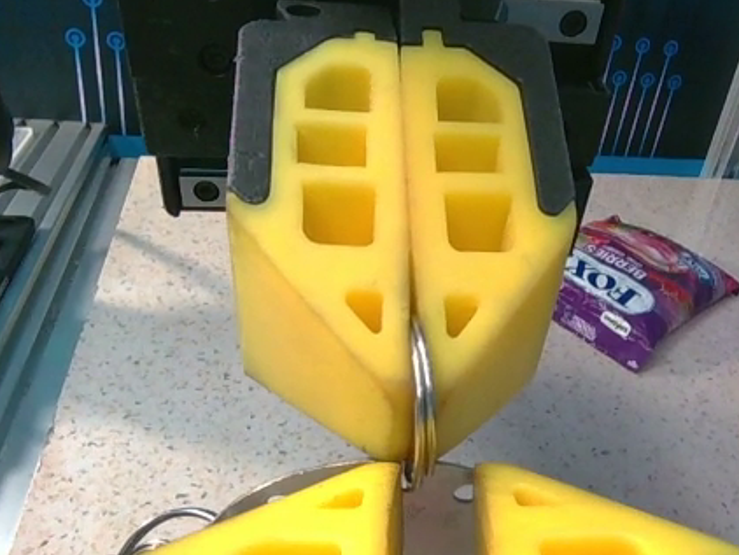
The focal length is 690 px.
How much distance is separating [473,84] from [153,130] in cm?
7.3

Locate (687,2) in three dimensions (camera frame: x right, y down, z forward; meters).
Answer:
(0.355, -0.308, 0.722)

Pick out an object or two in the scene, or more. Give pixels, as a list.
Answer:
- thin keyring (419, 403)

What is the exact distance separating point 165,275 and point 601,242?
0.331 m

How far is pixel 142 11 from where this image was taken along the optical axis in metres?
0.128

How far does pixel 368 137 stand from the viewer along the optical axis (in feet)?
0.338

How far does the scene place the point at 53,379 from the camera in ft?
1.341

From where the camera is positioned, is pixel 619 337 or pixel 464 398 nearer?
pixel 464 398

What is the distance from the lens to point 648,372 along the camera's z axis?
1.478 feet

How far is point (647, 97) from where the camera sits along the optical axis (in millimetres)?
781

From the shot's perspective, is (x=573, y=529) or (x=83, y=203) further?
(x=83, y=203)

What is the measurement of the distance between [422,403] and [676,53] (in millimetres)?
804

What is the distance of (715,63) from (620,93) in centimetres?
12.2

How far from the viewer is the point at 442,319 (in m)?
0.090

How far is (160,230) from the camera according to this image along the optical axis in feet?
1.801

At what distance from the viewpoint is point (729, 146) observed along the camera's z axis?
804 mm

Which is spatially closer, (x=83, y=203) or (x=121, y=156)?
(x=83, y=203)

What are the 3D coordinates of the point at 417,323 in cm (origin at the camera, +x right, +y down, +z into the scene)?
(0.6, 0.6, 8.9)
